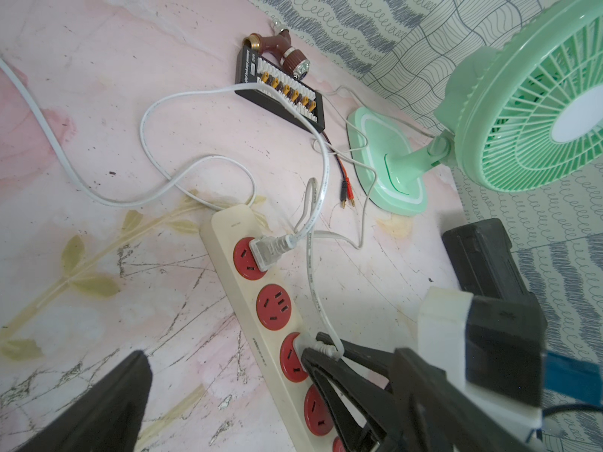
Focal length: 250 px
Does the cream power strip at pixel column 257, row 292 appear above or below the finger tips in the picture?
Above

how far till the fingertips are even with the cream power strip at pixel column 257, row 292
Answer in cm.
About 11.1 cm

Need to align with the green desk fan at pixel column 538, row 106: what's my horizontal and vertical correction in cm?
Right by 28.2 cm, up by 6.8 cm

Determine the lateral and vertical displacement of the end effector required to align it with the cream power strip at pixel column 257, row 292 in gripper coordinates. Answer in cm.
Left by 1.2 cm, down by 6.7 cm

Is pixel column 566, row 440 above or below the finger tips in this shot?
Below

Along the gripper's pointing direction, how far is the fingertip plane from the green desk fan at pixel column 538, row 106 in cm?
About 22.6 cm

